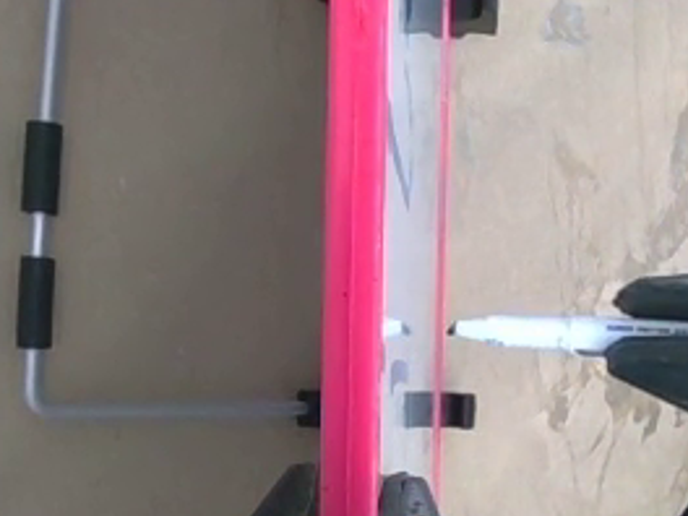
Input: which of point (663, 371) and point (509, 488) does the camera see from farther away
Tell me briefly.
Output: point (509, 488)
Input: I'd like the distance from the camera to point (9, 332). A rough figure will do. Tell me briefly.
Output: Somewhere near 0.33 metres.
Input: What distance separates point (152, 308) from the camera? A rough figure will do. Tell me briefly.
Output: Looks like 0.36 metres.
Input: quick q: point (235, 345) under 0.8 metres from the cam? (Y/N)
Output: Y.
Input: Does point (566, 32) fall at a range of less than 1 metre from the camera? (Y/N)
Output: Y.
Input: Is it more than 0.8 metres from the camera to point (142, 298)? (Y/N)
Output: N.
